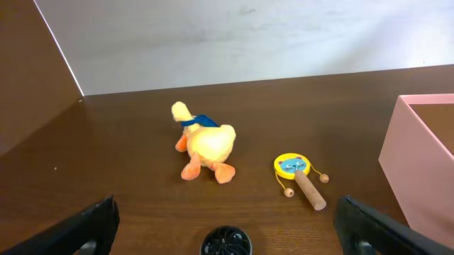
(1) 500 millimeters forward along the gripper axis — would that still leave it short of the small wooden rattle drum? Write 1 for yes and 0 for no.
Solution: 0
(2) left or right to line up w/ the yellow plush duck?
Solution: left
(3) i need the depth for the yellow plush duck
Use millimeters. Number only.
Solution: 335
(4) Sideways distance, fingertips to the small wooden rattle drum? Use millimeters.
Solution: right 92
